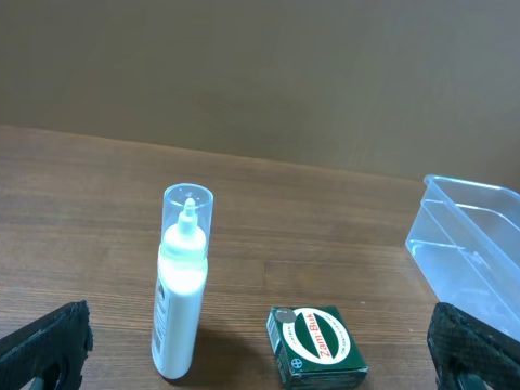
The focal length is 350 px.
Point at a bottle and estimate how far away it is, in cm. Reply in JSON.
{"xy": [187, 206], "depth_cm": 19.4}
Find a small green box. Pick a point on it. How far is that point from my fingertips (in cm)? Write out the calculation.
Where the fingertips would meet: pixel (258, 320), depth ≈ 9.5 cm
Small green box: pixel (320, 361), depth ≈ 26.1 cm
Ahead = object depth − fingertip depth = 26.1 − 9.5 = 16.6 cm
Right of the fingertips ≈ 4.4 cm
Down from the fingertips ≈ 8.9 cm
Total distance = √(ahead² + right² + down²) = √(16.6² + 4.4² + 8.9²) = 19.3 cm
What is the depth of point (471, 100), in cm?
61.2
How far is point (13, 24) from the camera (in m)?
0.487
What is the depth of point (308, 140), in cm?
62.2
